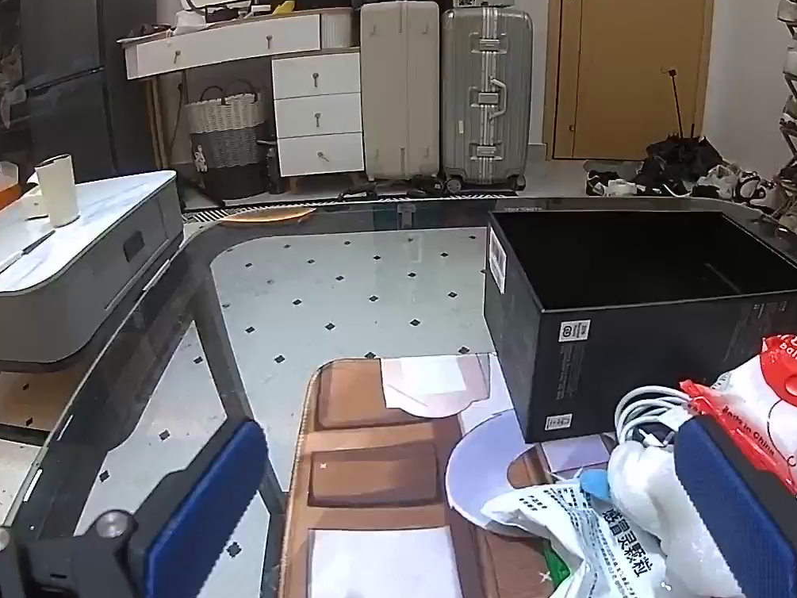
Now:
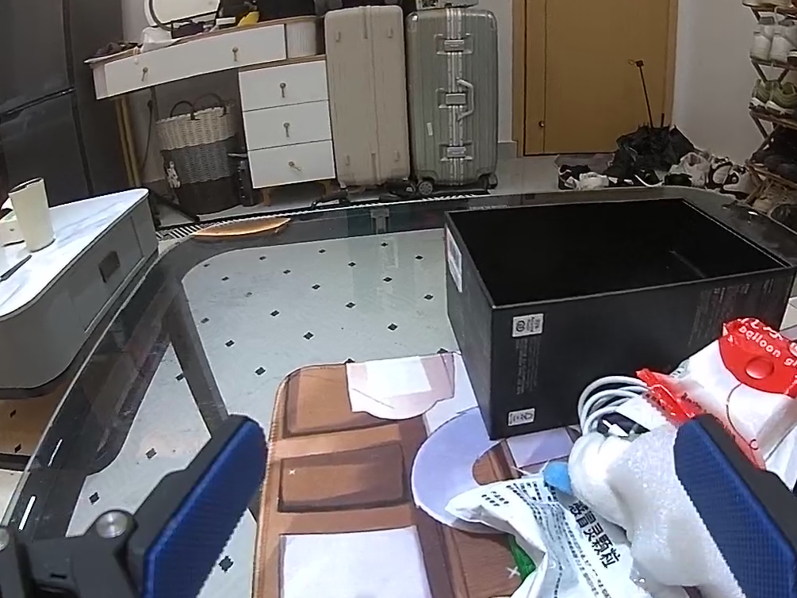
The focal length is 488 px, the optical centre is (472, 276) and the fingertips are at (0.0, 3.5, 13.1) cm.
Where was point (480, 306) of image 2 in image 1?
[525, 309]
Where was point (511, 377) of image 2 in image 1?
[553, 382]
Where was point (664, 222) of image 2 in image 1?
[703, 234]
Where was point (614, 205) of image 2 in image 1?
[655, 215]
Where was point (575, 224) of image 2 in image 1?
[617, 232]
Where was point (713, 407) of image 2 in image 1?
[754, 422]
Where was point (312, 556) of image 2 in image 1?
[342, 552]
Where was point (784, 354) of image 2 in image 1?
out of view
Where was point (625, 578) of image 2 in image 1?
[656, 587]
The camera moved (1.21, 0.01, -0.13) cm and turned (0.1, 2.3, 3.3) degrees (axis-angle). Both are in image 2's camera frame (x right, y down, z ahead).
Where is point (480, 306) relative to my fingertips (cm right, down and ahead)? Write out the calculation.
Match in image 1: (525, 309)
Lens distortion: small
Without the rotation = (525, 309) rotated by (-0.1, -2.3, -3.3) degrees = (507, 307)
Parallax in x = 507 - 480 = 27 px
Pixels from centre = 507 - 472 = 35 px
Depth = (focal length * move right - pixels from centre * move ahead) / parallax = (488 * 1.21 - 35 * (-0.13)) / 27 = (590.48 - (-4.55)) / 27 = 595.03 / 27 = 22.0 cm
Right of the camera = (x - centre x) * depth / focal length = (480 - 472) * 22.0 / 488 = 0.4 cm
Down from the camera = (y - centre y) * depth / focal length = (306 - 276) * 22.0 / 488 = 1.4 cm
From the fingertips = (right, down, depth) - fingertips = (0.4, 1.4, 22.0) - (0.0, 3.5, 13.1) = (0.4, -2.1, 8.9) cm
Between the fingers? no
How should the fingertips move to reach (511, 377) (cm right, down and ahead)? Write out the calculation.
Match in image 1: (553, 382)
Lens distortion: small
Without the rotation = (553, 382) rotated by (-0.1, -2.3, -3.3) degrees = (539, 378)
Parallax in x = 539 - 511 = 28 px
Pixels from centre = 539 - 472 = 67 px
Depth = (focal length * move right - pixels from centre * move ahead) / parallax = (488 * 1.21 - 67 * (-0.13)) / 28 = (590.48 - (-8.71)) / 28 = 599.19 / 28 = 21.4 cm
Right of the camera = (x - centre x) * depth / focal length = (511 - 472) * 21.4 / 488 = 1.7 cm
Down from the camera = (y - centre y) * depth / focal length = (377 - 276) * 21.4 / 488 = 4.4 cm
From the fingertips = (right, down, depth) - fingertips = (1.7, 4.4, 21.4) - (0.0, 3.5, 13.1) = (1.7, 0.9, 8.3) cm
Between the fingers? no
